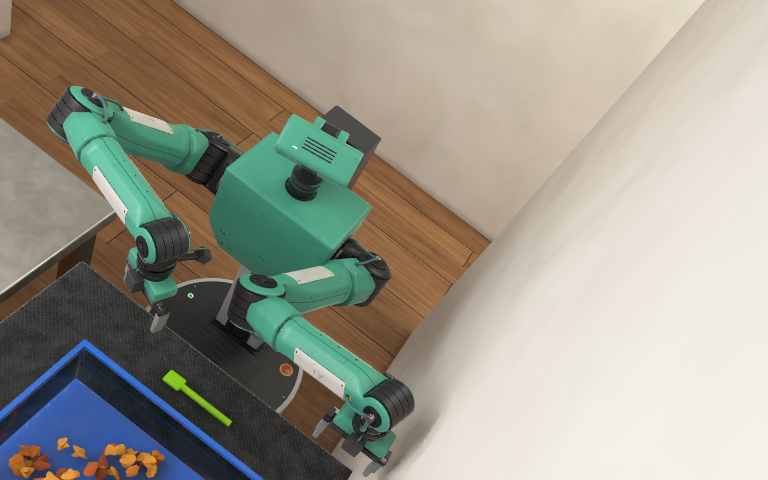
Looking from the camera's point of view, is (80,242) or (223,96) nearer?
(80,242)

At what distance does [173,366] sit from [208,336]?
0.657 meters

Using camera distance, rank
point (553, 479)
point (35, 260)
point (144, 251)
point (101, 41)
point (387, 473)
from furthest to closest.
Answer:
1. point (101, 41)
2. point (35, 260)
3. point (387, 473)
4. point (144, 251)
5. point (553, 479)

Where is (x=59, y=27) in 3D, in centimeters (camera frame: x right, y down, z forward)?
(-151.3, -99.1, 334.9)

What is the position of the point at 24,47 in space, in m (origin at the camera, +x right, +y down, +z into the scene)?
(-1.596, -0.854, 3.189)

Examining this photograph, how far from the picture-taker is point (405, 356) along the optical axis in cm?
263.7

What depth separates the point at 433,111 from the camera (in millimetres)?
3446

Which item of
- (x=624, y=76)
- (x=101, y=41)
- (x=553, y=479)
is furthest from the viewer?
(x=101, y=41)

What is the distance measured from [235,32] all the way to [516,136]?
1564 mm

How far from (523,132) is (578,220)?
200.4 centimetres

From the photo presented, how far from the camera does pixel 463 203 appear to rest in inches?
144.45

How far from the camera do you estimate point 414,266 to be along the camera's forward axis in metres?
3.385

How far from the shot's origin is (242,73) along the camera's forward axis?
3.692 metres

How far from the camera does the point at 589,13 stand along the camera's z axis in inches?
112.59

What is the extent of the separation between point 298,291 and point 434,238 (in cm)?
210.2

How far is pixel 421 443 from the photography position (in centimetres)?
124.4

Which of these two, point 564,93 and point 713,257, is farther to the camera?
point 564,93

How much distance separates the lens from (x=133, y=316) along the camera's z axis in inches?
70.55

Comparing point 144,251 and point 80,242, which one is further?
point 80,242

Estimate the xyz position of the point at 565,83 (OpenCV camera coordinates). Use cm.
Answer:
(77.5, -66.8, 306.6)

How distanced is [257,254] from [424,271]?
167.2 cm

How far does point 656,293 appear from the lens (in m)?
0.700

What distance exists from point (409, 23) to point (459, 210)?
3.229 feet
